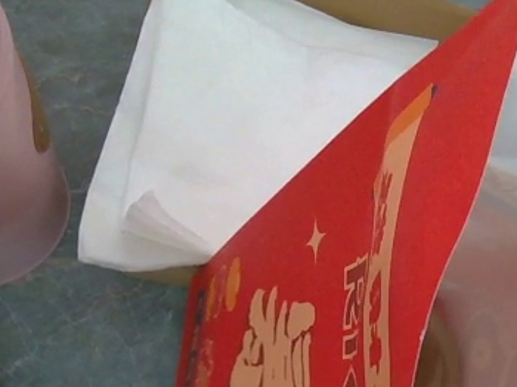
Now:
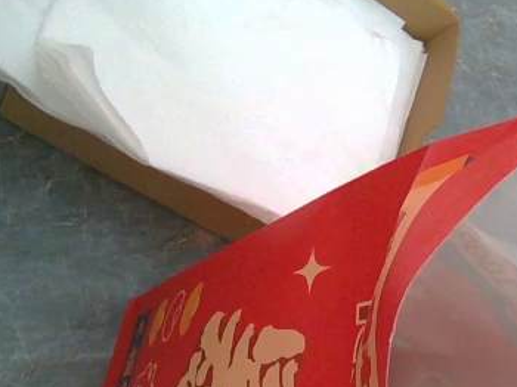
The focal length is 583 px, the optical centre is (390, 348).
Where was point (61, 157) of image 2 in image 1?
[174, 287]
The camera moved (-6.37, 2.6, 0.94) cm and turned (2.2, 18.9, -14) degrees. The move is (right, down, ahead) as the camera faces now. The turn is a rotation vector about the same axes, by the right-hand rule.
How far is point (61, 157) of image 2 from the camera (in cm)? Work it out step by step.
Same point in image 1: (174, 287)
Lens distortion: small
Without the rotation = (174, 287) rotated by (-2.2, -18.9, 14) degrees = (-57, 213)
Disparity in x = -57 - 61 = -118 px
Pixels from centre = -57 - 390 = -447 px
Depth = (focal length * move right - pixels from centre * move ahead) / disparity = (583 * (-6.37) - (-447) * 0.94) / (-118) = (-3713.71 - (-420.18)) / (-118) = -3293.53 / (-118) = 27.9 cm
